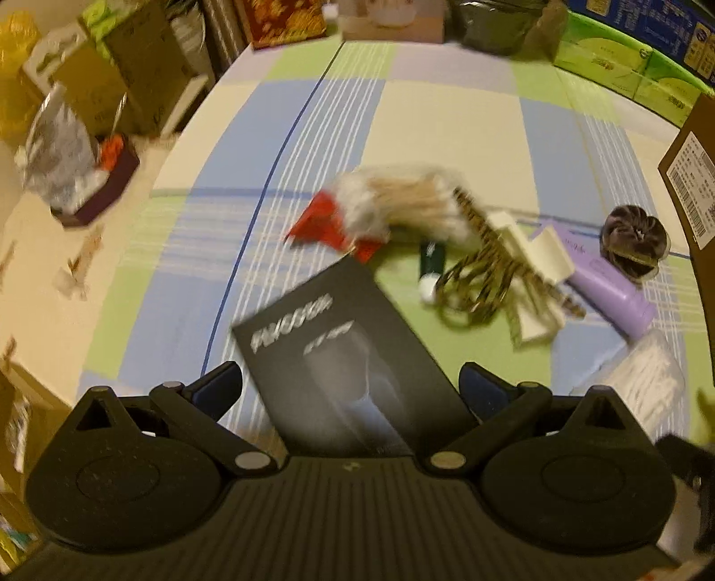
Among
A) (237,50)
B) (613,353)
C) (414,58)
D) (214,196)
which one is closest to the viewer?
(613,353)

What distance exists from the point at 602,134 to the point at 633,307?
219 millimetres

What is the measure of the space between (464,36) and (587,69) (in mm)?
173

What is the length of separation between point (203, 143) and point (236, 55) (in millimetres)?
1300

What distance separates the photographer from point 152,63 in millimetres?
748

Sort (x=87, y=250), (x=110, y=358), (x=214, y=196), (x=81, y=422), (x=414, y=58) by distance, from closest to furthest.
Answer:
(x=81, y=422) → (x=110, y=358) → (x=214, y=196) → (x=414, y=58) → (x=87, y=250)

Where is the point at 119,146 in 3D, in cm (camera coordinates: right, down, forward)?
(-61.3, -36.5, 67.4)

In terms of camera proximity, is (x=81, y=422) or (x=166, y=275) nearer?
(x=81, y=422)

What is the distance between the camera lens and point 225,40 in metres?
1.103

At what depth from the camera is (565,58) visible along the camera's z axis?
288mm

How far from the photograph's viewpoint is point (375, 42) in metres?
0.347

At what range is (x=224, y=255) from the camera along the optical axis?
232 millimetres

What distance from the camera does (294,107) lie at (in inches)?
11.73

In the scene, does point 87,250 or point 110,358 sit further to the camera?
point 87,250

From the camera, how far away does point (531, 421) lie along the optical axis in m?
0.075

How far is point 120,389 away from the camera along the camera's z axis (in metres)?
0.192

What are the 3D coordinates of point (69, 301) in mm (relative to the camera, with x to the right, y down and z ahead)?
(-645, 40, 563)

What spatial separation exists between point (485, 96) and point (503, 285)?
0.231 meters

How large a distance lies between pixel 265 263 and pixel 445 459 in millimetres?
191

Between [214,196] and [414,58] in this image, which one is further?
[414,58]

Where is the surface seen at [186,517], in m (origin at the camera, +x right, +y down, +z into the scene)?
(-0.027, 0.039, 0.040)

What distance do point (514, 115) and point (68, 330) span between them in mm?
866

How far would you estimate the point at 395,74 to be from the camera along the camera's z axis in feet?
1.014
